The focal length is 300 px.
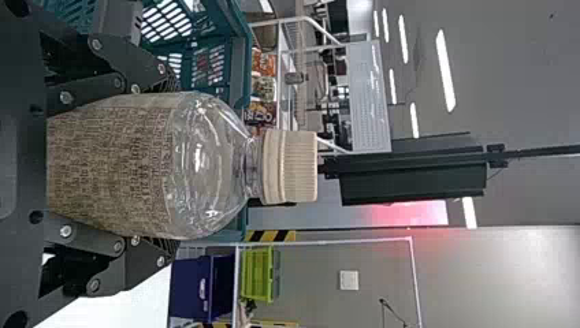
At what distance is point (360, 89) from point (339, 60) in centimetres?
908.8

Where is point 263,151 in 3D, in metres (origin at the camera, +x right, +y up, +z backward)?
(-0.014, 0.005, -0.131)

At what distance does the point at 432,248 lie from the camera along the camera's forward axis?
2.022 metres

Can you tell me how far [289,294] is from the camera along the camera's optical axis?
2136mm

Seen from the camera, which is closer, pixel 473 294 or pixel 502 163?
pixel 502 163

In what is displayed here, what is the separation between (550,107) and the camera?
2.281 metres

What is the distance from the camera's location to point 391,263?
2.040 metres

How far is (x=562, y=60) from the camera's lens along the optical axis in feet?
7.122

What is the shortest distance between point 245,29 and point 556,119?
102.71 inches

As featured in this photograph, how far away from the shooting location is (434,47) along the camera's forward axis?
512.1 cm

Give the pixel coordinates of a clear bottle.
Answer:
(144, 167)

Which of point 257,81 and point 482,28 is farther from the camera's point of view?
point 482,28

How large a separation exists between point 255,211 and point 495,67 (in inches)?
114.79

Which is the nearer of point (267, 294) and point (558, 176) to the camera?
point (267, 294)

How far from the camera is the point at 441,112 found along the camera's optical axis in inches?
187.50

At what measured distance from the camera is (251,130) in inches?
64.73

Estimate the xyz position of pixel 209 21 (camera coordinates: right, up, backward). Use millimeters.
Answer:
(-170, 285, -595)

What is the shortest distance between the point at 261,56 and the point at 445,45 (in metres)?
3.919
